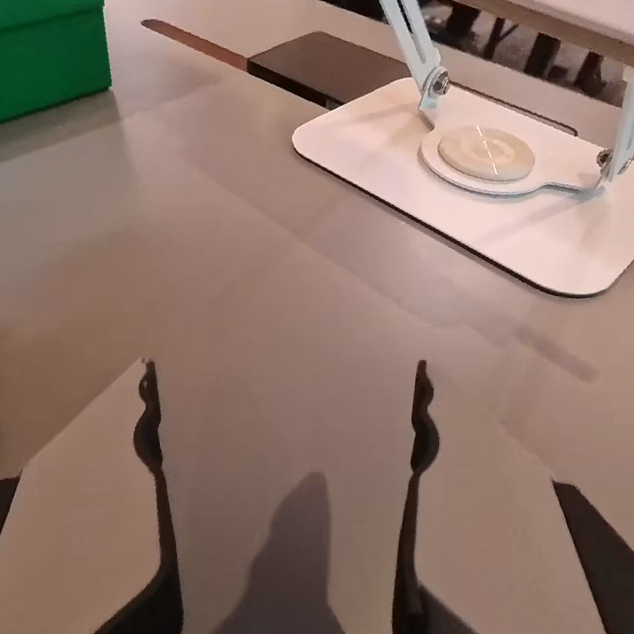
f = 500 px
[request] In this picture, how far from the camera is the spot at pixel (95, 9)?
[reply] The spot at pixel (95, 9) sits about 37.1 centimeters away.
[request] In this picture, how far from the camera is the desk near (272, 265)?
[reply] The desk near (272, 265) sits about 28.2 centimeters away.
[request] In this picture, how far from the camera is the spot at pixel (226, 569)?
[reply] The spot at pixel (226, 569) sits about 16.1 centimeters away.
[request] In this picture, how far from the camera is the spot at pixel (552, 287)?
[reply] The spot at pixel (552, 287) sits about 28.4 centimeters away.
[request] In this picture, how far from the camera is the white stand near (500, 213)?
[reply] The white stand near (500, 213) sits about 33.1 centimeters away.
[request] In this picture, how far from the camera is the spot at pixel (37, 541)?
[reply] The spot at pixel (37, 541) sits about 6.9 centimeters away.
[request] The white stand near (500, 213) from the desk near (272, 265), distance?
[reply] Just about 14.7 centimeters.
